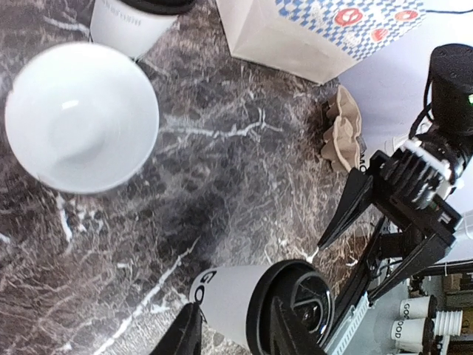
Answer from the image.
Q1. To slide the blue-checked white paper bag at 312,40 toward the centre of the photo, which side of it should you push on, left or right?
A1. right

Q2. From which side should air be blown at the black-lidded white cup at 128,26 to move it toward the photo's middle, right or left?
A2. left

Q3. For someone facing the lens head-on, which arm, right or left, could reach the black-lidded white cup without crossing their body?
A3. right

